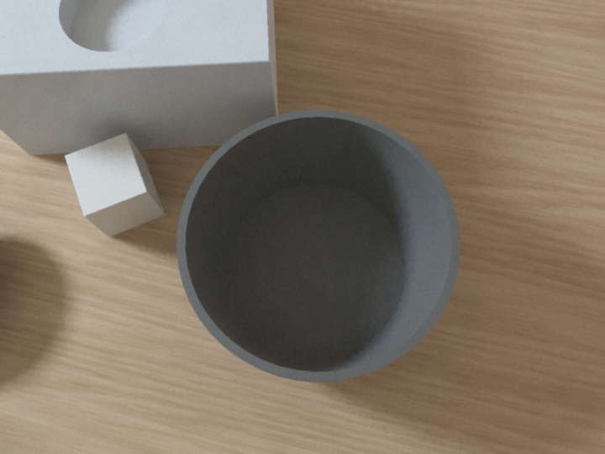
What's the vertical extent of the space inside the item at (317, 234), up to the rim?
5.9 cm
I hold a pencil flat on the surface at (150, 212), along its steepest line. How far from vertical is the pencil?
0°
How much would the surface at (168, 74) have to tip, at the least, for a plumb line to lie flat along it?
0°
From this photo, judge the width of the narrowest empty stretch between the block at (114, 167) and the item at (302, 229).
3.0 cm
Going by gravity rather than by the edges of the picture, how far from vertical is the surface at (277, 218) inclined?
90°
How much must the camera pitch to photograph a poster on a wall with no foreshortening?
72°
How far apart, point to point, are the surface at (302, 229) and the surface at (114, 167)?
10.3 cm
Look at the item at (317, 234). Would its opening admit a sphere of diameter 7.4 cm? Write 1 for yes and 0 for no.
1
